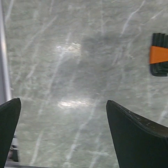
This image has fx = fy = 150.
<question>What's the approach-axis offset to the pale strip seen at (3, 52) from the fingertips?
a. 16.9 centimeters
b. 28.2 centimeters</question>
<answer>a</answer>
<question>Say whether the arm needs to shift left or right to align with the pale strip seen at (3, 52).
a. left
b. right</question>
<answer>a</answer>
